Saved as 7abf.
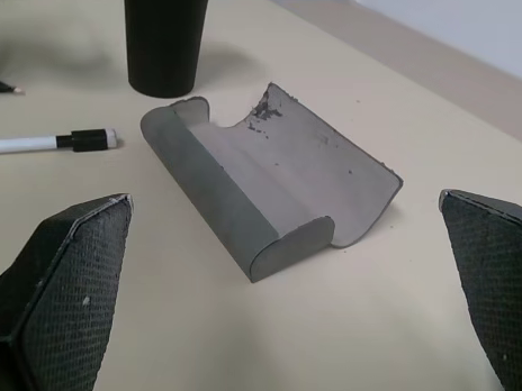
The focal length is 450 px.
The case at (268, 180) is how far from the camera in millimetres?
320
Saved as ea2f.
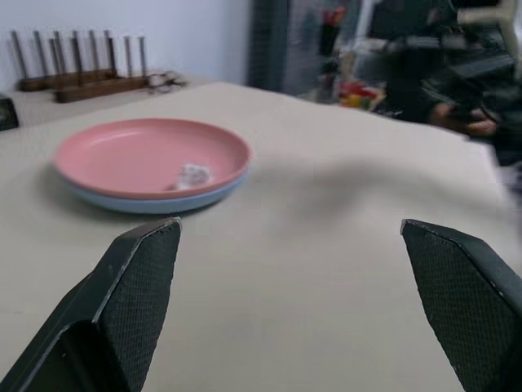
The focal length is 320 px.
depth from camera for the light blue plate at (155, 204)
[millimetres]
266
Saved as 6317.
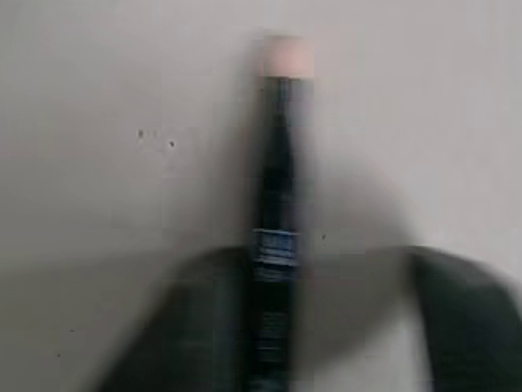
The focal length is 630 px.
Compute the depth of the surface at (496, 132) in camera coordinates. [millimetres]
103
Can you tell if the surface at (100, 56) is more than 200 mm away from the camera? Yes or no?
no
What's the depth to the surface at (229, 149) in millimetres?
99
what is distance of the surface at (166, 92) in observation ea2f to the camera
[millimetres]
689
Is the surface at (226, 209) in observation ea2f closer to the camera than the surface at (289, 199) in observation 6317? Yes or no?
no
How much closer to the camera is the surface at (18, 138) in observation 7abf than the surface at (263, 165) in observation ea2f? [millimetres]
111
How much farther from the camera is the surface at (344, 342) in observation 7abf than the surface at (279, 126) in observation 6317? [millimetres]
128
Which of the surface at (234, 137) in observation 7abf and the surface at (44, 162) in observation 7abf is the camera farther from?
surface at (234, 137) in observation 7abf
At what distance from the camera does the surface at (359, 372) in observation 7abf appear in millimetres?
214
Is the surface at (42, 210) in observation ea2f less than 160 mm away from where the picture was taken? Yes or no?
no
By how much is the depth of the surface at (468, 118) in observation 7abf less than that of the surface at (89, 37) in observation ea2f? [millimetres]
199
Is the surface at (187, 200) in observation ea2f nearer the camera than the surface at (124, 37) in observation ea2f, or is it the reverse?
surface at (187, 200) in observation ea2f
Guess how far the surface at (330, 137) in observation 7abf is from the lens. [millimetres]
324
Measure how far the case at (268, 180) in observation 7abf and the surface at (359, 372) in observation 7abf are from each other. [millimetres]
148
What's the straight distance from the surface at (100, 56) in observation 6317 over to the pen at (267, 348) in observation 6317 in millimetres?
51
